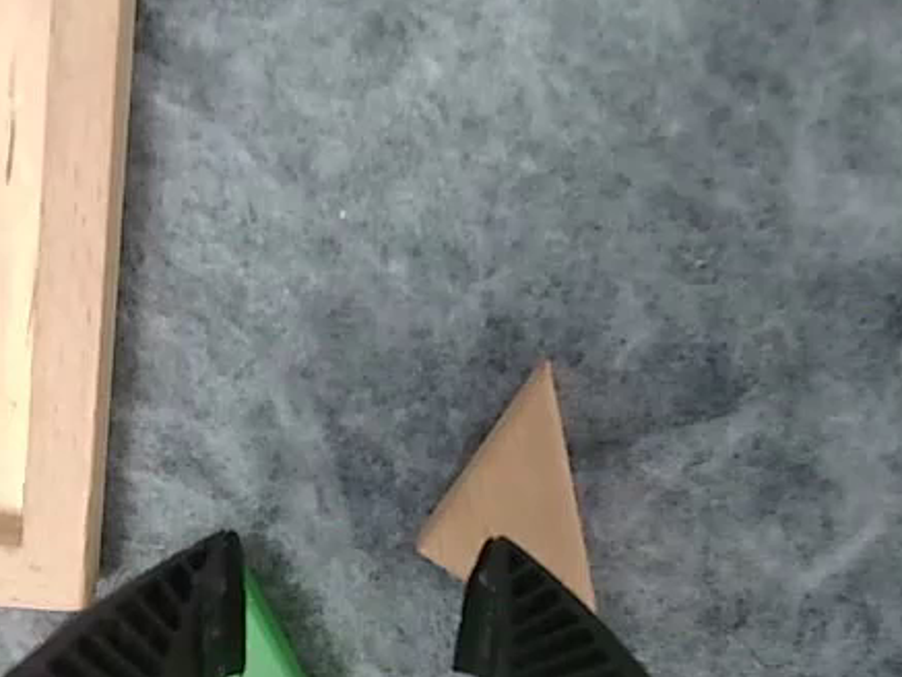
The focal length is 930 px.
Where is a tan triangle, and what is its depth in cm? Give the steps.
Location: (514, 488)
Edge pixels: (433, 510), (575, 484)
Size in pixels = √((575 - 433)² + (510 - 484)²) = 144 px
Actual size ≈ 2.1 cm
Depth = focal length × actual size / size in pixels = 930 × 2.1 / 144 = 13.6 cm
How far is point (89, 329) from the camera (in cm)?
13.5
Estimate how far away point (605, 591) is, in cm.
15.0
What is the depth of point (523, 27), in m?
0.136
